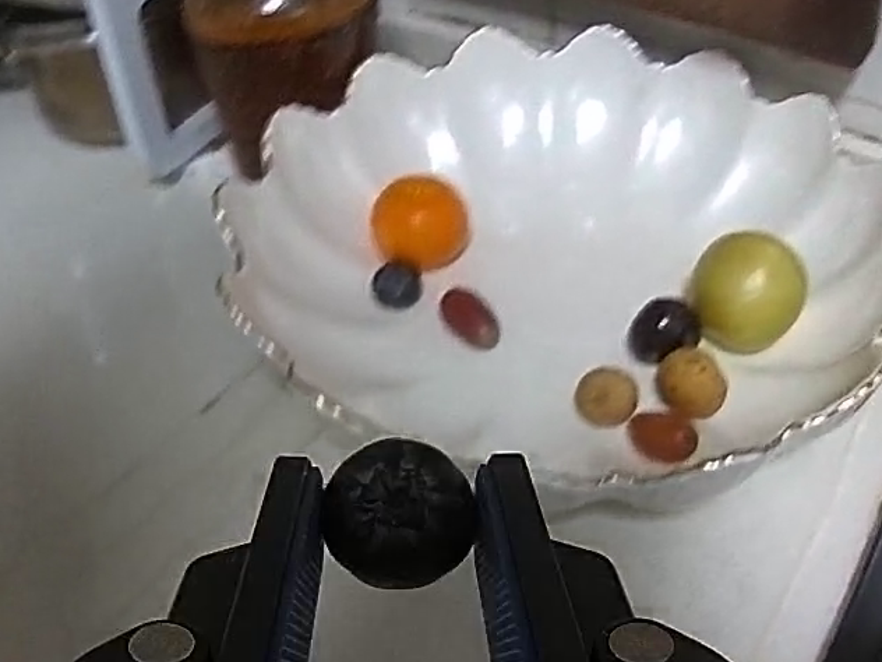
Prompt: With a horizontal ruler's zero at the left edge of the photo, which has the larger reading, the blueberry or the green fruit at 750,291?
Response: The green fruit.

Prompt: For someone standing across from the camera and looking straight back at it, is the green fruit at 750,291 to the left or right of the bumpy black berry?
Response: Left.

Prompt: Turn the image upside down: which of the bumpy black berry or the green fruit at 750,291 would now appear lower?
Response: The green fruit.

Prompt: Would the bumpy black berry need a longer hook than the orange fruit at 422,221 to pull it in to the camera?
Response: No.

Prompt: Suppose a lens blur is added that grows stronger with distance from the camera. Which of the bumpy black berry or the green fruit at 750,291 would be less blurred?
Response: The bumpy black berry.

